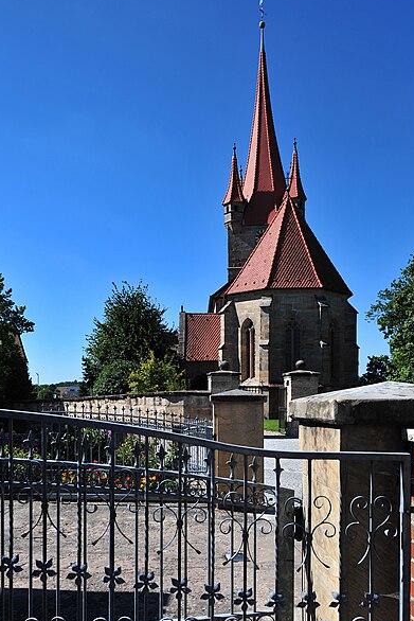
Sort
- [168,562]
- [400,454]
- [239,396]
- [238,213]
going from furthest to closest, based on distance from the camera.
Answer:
[238,213] → [239,396] → [168,562] → [400,454]

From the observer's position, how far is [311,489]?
2.68m

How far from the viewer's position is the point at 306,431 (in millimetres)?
2817

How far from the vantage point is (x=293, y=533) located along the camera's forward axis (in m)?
2.72

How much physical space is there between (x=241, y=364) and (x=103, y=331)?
9.28 m

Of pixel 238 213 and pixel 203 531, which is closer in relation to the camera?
pixel 203 531

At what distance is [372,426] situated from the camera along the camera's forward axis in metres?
2.44

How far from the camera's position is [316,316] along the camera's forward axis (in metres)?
29.9

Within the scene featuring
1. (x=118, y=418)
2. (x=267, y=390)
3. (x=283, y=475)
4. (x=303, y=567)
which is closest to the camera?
(x=303, y=567)

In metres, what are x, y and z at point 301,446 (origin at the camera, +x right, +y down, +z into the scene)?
(0.48, 0.69, 2.89)

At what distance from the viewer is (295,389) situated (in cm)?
1796

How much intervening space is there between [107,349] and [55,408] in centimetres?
986

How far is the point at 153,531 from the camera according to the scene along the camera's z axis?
734 centimetres

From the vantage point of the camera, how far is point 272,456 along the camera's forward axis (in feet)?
8.43

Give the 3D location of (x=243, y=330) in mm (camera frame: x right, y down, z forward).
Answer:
(2016, 1099, 31693)

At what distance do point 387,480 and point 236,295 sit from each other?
29.9 meters

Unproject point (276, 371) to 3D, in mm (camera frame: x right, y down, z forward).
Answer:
(3664, 3194, 29695)

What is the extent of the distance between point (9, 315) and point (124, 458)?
992 inches

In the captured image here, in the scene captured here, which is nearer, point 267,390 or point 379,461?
point 379,461

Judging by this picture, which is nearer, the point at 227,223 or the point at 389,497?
the point at 389,497

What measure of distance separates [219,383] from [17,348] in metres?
19.0

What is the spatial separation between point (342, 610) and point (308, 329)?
1097 inches

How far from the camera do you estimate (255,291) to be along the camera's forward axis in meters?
30.8
